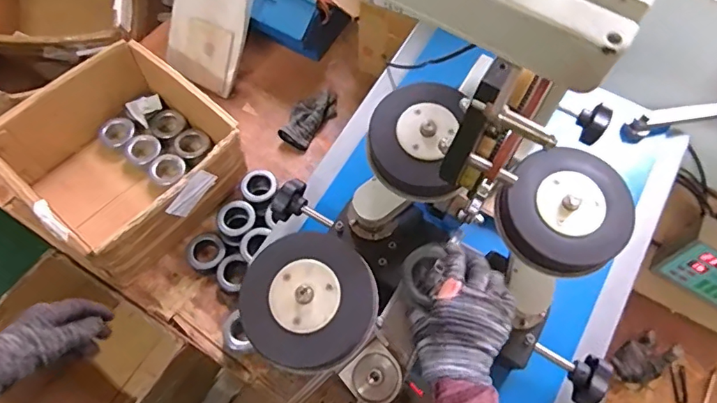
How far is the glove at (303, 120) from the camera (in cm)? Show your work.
Opposite edges: (332, 91), (287, 144)
Actual size ≈ 15.3 cm
Size in the image = √((332 − 287)² + (144 − 91)²) = 70 px
Focal length ≈ 490 px
Distance = focal length × actual size ÷ size in the image = 490 × 15.3 ÷ 70 = 107.1 cm
